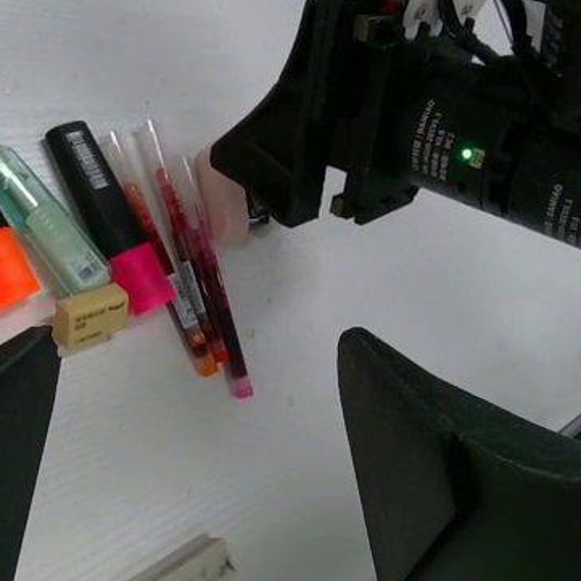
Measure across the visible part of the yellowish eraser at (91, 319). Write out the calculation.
True span: about 2.4 cm
Edges: (83, 294), (98, 340)
Apparent span = sqrt((98 - 83)^2 + (340 - 294)^2) = 48 px
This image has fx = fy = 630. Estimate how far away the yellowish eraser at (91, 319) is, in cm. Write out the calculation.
Depth = focal length * true span / apparent span = 630 * 2.4 / 48 = 31.5 cm
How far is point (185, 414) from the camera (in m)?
0.327
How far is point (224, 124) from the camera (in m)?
0.397
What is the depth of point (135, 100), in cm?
36.2
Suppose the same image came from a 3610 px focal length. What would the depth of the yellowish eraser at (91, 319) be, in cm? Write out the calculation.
Depth = focal length * true span / apparent span = 3610 * 2.4 / 48 = 180.5 cm
